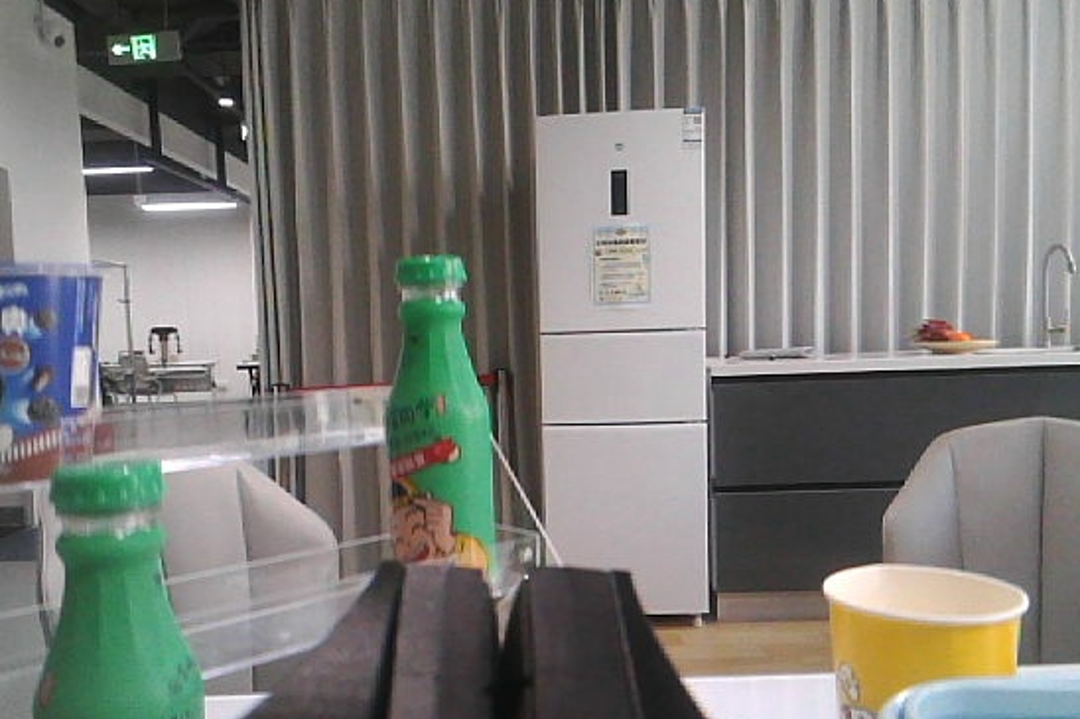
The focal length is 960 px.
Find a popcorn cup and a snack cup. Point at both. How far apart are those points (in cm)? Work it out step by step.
Popcorn cup: at (909, 625), depth ≈ 57.2 cm
Snack cup: at (6, 331), depth ≈ 48.0 cm
Difference across the image ≈ 51.1 cm
Depth difference = 57.2 - 48.0 = 9.2 cm
Straight-line distance = sqrt(difference across the image^2 + depth difference^2) = sqrt(51.1^2 + 9.2^2) = 51.9 cm
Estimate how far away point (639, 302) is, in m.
3.555
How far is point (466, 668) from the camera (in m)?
0.093
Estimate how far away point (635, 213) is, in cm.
350.6
